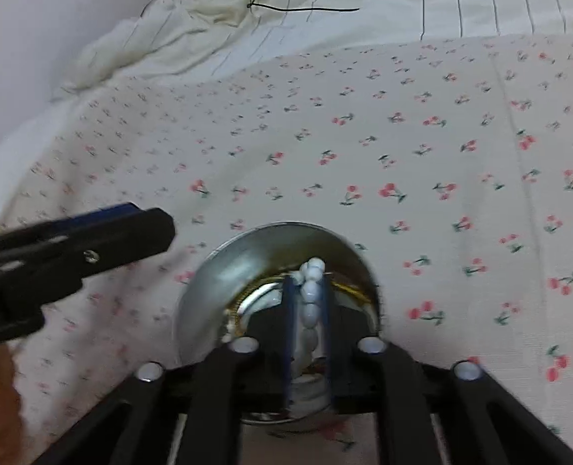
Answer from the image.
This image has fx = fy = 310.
Seen from the camera, the spot at (320,29) lies at a depth of 39.5 cm.
Along the camera's viewing axis, the spot at (454,284) is 14.3 cm out.
The spot at (101,147) appears at a camera distance of 39.0 cm.
Out of the spot at (121,237) and the spot at (234,415), the one further from the camera is the spot at (121,237).
Between the spot at (147,153) and the spot at (105,44), the nearer to the camera turns out to be the spot at (147,153).
